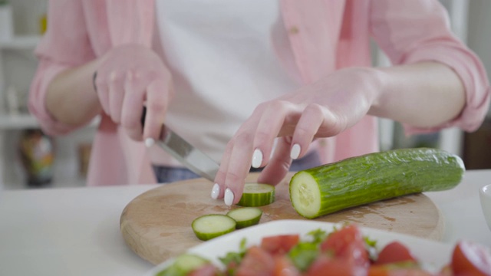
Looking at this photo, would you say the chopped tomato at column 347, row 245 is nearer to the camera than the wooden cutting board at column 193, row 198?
yep

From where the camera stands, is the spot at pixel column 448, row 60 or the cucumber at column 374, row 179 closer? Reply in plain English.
In the comparison between the spot at pixel column 448, row 60 and the cucumber at column 374, row 179, the closer to the camera is the cucumber at column 374, row 179.

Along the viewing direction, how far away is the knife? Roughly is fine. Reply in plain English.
The knife appears at a camera distance of 0.84 m.

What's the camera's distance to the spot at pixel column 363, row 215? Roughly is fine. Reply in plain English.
The distance between the lens and the spot at pixel column 363, row 215 is 0.75 m.

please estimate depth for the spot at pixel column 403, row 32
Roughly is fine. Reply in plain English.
The estimated depth of the spot at pixel column 403, row 32 from the camera is 1.02 m.

